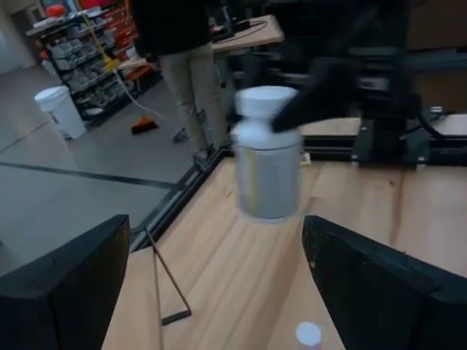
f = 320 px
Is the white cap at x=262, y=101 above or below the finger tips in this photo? Above
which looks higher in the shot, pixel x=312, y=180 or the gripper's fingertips Pixel x=312, y=180
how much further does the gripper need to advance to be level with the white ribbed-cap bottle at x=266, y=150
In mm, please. 176 mm
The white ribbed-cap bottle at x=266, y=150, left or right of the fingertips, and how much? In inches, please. Right 2.1 in
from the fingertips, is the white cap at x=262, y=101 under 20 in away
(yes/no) Yes
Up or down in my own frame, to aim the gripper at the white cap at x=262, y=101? Up
